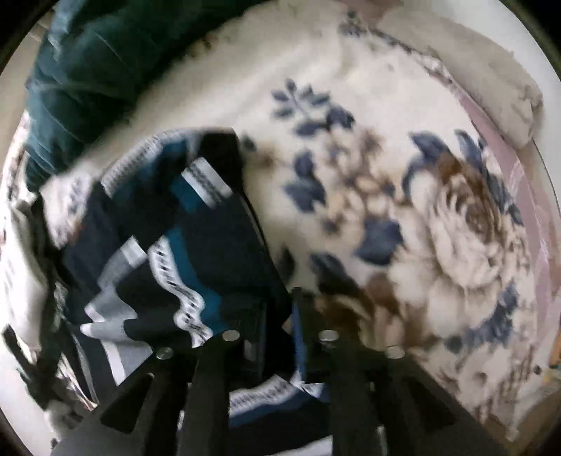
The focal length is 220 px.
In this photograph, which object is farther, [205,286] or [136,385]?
[205,286]

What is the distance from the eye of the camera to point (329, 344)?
7.3 centimetres

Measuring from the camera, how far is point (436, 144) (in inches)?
7.38

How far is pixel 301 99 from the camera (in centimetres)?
20.5

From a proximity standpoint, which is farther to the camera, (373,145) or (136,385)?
(373,145)

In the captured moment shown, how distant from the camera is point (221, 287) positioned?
0.160 m

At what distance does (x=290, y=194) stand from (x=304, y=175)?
2.3 cm

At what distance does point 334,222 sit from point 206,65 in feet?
0.921

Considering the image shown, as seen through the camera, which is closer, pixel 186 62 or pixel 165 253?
pixel 165 253

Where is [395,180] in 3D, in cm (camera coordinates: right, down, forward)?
(11.8, -5.7, 19.1)

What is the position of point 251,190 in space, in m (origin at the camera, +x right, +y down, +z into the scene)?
(-0.027, -0.046, 0.207)

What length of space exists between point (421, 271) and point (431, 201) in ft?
0.244

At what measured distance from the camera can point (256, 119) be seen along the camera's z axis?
21.0 centimetres

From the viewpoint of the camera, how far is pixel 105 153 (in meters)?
0.249

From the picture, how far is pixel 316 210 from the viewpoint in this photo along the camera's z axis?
198 mm

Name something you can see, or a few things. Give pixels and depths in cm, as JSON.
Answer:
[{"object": "cream floral blanket", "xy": [403, 196], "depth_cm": 18.9}]

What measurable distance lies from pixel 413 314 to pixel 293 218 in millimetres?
158

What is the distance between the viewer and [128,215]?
20.3 centimetres
